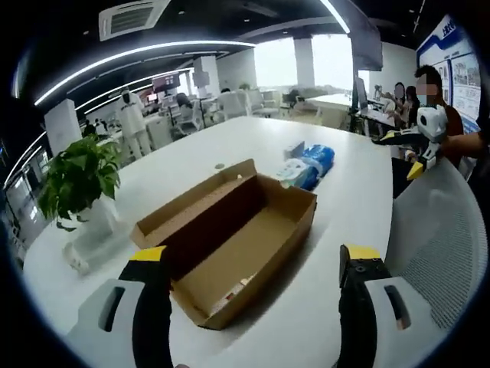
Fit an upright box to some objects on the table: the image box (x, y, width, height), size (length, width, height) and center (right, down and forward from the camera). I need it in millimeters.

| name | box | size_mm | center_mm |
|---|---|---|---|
| open cardboard box | [131, 159, 185, 171] | [316, 314, 91] | [-64, 85, 320] |

